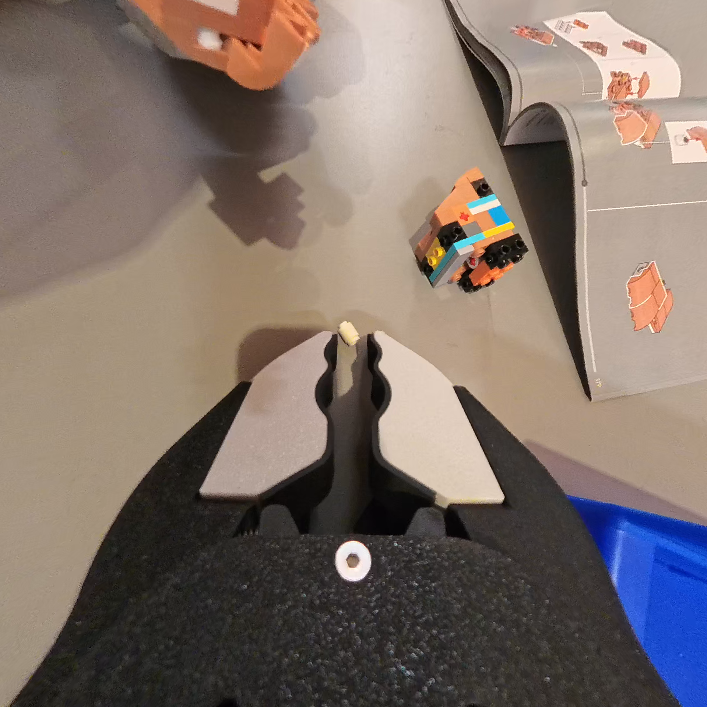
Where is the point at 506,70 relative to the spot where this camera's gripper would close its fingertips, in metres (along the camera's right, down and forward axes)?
(0.092, -0.161, 0.033)

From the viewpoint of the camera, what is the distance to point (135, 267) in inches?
5.86

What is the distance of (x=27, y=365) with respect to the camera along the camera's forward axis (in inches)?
5.25

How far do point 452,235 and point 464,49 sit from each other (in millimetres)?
181

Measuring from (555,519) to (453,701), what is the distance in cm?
3.8

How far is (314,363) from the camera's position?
10.5 centimetres

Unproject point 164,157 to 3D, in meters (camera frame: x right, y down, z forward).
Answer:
(-0.105, -0.109, 0.165)

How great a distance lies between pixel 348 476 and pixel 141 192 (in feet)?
0.60

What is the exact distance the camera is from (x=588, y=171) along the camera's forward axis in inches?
5.76

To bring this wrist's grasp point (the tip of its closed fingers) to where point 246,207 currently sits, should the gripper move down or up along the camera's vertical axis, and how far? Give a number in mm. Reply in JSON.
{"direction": "up", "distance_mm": 72}

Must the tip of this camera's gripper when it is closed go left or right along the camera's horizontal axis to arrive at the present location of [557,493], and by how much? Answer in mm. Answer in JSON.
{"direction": "right", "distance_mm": 45}

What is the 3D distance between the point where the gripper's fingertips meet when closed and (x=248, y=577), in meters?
0.11

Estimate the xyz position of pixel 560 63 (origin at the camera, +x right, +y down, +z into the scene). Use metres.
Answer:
(0.127, -0.177, 0.181)

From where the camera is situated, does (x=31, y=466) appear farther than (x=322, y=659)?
Yes

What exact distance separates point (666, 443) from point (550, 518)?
0.509 ft

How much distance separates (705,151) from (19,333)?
1.163ft

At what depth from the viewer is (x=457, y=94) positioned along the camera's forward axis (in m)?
0.20

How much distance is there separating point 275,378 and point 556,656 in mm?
84

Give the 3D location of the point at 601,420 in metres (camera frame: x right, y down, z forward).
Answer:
(0.129, 0.035, 0.154)

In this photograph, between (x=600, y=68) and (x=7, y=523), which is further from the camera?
(x=600, y=68)

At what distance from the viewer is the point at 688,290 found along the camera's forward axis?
0.536ft

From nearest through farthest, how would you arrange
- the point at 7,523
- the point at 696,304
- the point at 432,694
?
the point at 432,694
the point at 7,523
the point at 696,304

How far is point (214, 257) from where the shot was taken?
15.4 centimetres

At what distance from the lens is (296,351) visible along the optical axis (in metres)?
0.11

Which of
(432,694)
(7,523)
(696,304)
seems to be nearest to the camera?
(432,694)

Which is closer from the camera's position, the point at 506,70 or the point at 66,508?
the point at 66,508

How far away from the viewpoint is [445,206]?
136 mm
